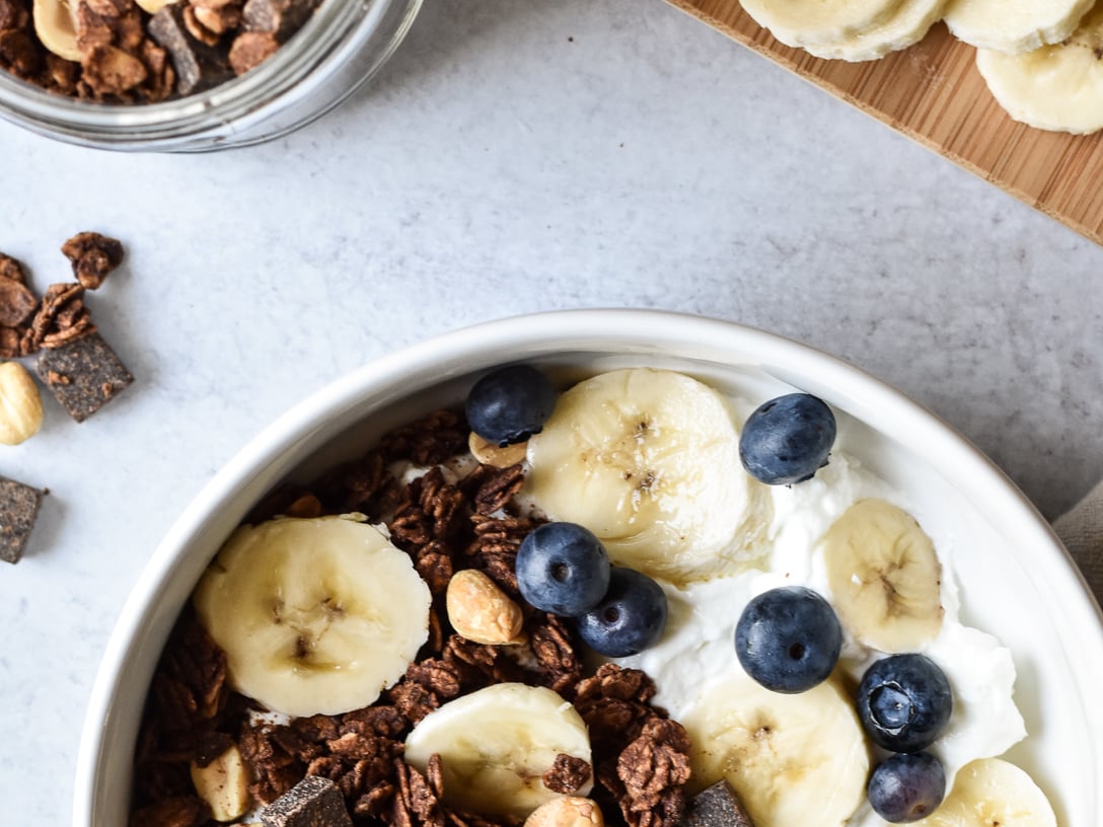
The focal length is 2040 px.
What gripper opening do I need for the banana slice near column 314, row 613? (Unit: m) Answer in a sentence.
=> I'd put it at 0.035 m.
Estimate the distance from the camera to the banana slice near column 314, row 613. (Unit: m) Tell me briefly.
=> Approximately 0.303 m.
